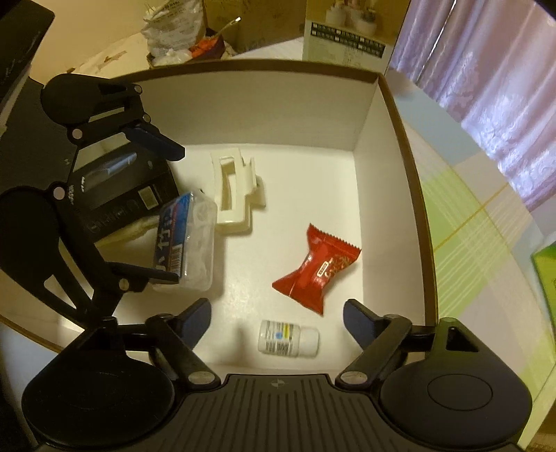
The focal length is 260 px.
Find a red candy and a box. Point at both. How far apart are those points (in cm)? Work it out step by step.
Red candy: pixel (318, 269), depth: about 20.8 cm
Box: pixel (396, 115), depth: about 16.6 cm
Offset in the image plane: about 13.2 cm
Depth offset = 20.8 - 16.6 = 4.2 cm
Distance = sqrt(offset in the image plane^2 + depth offset^2) = sqrt(13.2^2 + 4.2^2) = 13.9 cm
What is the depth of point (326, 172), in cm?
27.8
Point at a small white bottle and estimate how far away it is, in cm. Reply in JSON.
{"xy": [287, 338], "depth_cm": 19.1}
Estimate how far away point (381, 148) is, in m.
0.199
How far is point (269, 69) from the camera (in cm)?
19.7
